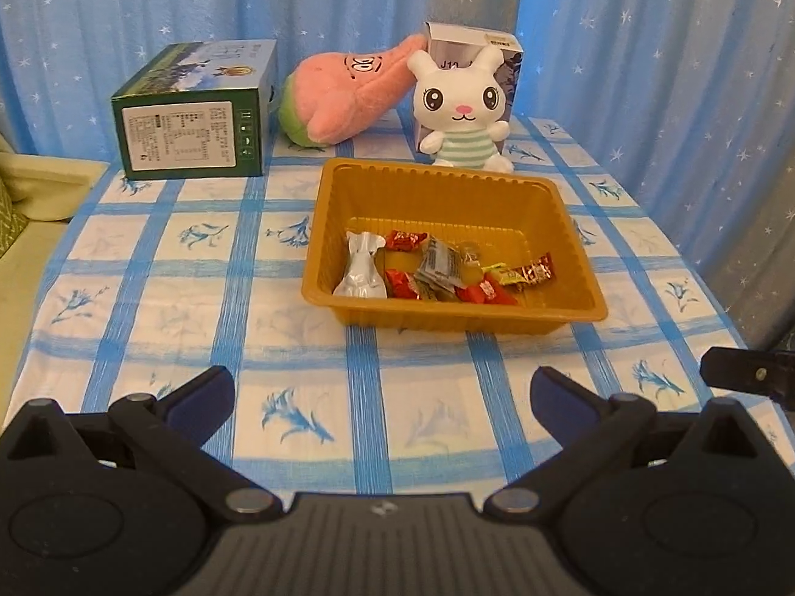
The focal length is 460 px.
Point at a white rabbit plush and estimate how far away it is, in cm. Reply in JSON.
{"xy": [458, 101], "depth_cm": 55.4}
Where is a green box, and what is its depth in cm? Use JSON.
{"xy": [194, 115], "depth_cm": 52.6}
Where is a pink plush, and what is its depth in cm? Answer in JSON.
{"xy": [336, 93], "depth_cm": 60.4}
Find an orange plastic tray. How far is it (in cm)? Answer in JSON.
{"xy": [518, 220], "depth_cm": 54.4}
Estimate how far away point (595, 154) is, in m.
0.875
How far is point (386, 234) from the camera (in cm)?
52.4
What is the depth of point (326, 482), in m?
0.313
